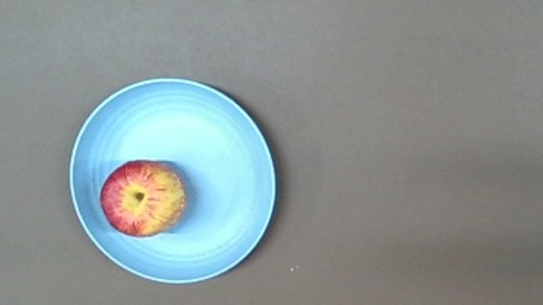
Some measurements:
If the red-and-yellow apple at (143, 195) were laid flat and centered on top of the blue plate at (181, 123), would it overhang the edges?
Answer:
No.
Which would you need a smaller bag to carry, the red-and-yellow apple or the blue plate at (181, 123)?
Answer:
The red-and-yellow apple.
